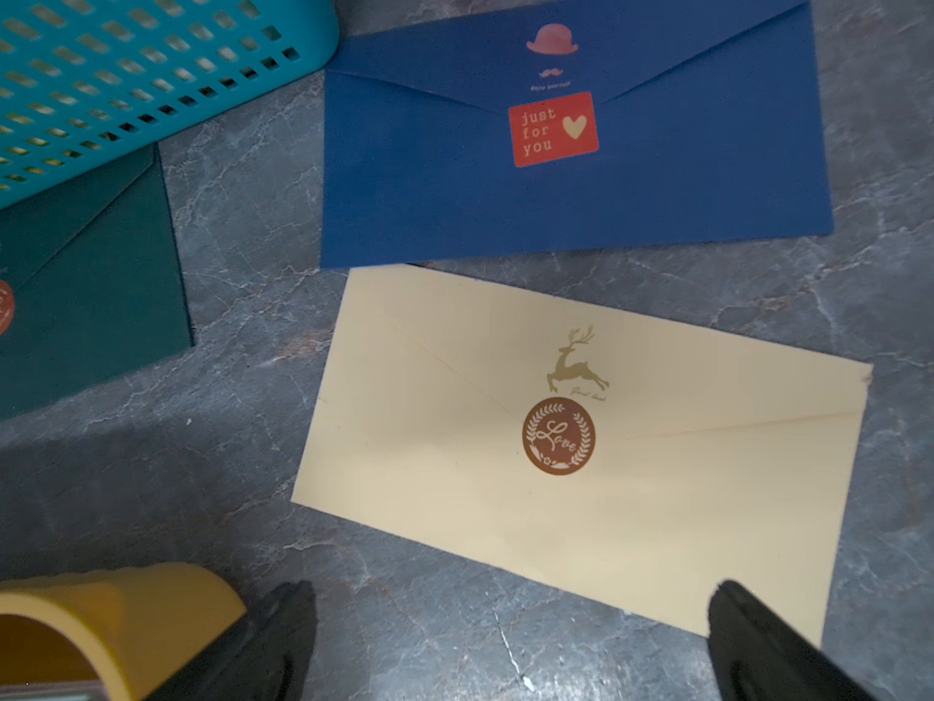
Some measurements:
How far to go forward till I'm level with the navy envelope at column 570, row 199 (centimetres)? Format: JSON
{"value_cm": 12.9}
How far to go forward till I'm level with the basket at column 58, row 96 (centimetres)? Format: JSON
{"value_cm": 12.9}
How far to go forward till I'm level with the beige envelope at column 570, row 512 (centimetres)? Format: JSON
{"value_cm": 6.6}
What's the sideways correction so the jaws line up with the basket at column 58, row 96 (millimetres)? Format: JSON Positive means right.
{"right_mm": -183}
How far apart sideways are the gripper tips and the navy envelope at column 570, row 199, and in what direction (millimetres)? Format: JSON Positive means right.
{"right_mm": 25}
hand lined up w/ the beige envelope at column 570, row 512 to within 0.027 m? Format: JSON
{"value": false}
